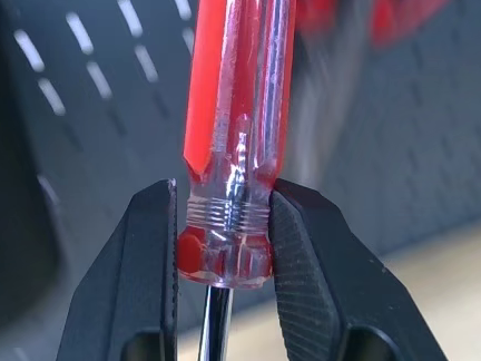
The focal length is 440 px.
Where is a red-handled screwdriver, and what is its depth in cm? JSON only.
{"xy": [242, 51], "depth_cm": 9.3}
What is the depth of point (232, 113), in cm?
9.3
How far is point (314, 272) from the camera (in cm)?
6.6
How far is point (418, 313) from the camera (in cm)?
6.2
